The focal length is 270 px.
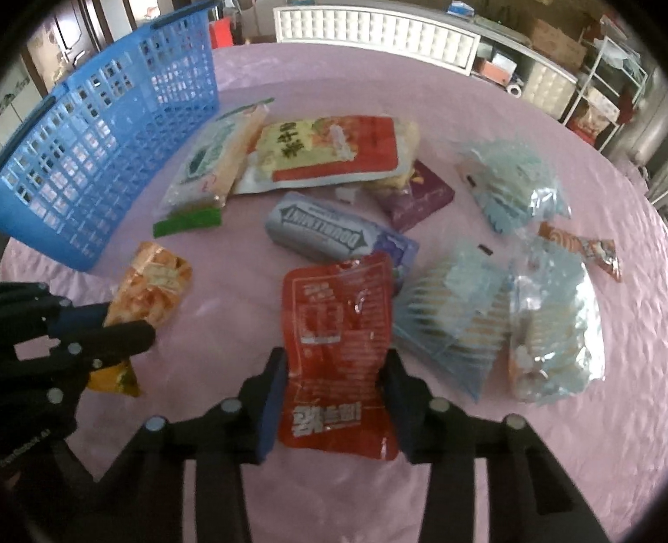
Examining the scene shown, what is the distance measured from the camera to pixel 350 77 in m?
0.226

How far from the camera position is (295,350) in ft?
0.341

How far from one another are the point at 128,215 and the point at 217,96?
5.33 inches

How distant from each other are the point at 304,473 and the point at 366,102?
0.861 feet

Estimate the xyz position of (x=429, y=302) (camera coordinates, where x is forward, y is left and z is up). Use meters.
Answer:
(0.108, -0.041, -0.013)

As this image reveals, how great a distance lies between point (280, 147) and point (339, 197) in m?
0.048

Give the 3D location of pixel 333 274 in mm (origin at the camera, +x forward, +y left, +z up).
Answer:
(109, 0, -1)

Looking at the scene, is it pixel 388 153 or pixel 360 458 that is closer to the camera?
pixel 360 458

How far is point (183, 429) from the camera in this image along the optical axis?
0.199 feet

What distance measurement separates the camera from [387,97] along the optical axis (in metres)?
0.205

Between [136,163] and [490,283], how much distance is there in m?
0.236

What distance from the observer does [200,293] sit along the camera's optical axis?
4.86 inches

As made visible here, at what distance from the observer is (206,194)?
0.131 m

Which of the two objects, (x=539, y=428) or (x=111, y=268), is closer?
(x=539, y=428)

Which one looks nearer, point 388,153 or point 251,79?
point 388,153

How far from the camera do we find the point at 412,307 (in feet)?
0.364

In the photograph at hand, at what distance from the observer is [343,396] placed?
0.315 ft

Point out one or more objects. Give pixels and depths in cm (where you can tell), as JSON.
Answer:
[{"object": "pink tablecloth", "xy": [579, 447]}, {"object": "red pouch", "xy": [337, 339], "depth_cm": 10.1}]
